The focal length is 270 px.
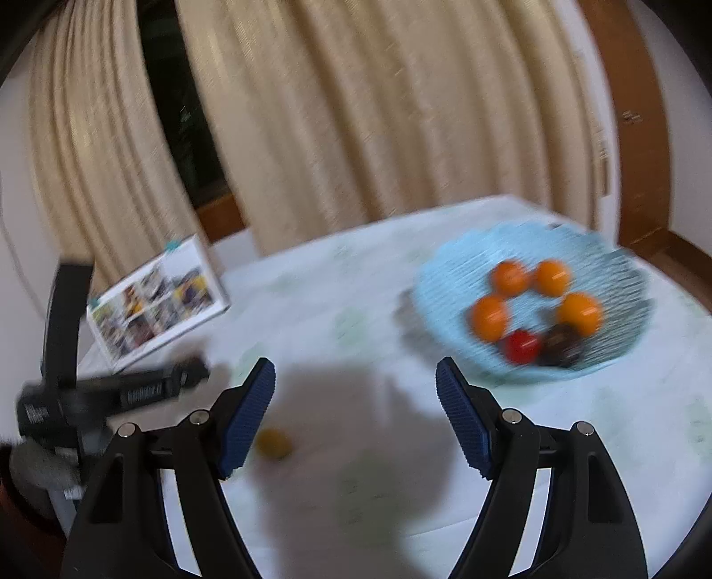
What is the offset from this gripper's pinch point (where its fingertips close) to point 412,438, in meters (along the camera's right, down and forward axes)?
(0.040, 0.065, 0.038)

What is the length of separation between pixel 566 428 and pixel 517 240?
208mm

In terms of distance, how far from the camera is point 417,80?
0.489 meters

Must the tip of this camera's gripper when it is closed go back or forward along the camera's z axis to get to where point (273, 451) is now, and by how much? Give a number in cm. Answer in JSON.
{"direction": "forward", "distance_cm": 4.0}

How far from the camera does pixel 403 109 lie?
1.868 ft

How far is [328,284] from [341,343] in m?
0.135

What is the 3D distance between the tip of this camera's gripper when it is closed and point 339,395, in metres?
0.106

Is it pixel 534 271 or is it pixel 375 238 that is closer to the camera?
pixel 534 271

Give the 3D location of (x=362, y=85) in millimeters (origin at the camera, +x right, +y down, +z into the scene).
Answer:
(26, -549, 577)

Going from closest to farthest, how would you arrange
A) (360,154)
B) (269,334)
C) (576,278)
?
(576,278) → (269,334) → (360,154)

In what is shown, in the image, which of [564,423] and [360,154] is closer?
[564,423]

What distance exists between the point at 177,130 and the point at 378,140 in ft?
3.203

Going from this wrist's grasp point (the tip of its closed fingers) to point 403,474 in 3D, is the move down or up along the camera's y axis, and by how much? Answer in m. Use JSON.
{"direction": "down", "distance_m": 0.080}

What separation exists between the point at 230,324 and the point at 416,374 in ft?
0.974

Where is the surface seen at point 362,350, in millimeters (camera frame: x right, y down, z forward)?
(9, 56, 262)

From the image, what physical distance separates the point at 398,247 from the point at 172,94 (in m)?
1.344

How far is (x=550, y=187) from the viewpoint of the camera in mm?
670

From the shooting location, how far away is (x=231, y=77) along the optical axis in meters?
0.498

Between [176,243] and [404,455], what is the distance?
45.6cm

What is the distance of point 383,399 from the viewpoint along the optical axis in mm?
205

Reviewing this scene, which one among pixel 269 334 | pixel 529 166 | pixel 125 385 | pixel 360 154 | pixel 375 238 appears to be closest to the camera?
pixel 125 385

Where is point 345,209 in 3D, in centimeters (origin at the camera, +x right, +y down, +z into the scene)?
(-2.0, -23.3, 75.2)

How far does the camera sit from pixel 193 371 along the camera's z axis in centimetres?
20.0

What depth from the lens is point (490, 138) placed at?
612mm

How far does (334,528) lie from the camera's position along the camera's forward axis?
0.123 m

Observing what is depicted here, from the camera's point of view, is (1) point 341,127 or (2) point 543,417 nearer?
(2) point 543,417

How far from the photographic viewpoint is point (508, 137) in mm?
604
